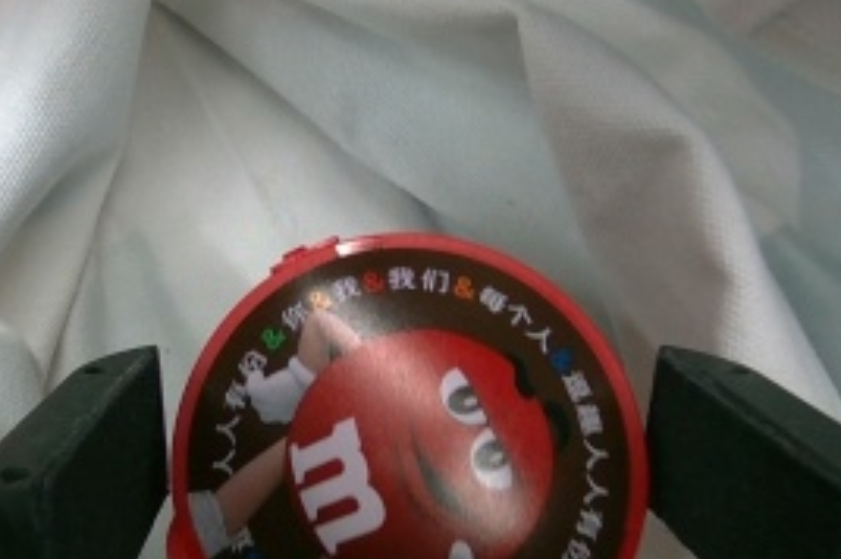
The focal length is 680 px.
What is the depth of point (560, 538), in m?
0.087
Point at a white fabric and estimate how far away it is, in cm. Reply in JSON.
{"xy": [17, 155], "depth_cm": 13.6}
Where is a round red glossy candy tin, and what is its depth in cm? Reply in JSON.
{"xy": [409, 472], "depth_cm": 8.8}
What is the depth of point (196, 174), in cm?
17.6
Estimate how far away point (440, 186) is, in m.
0.160
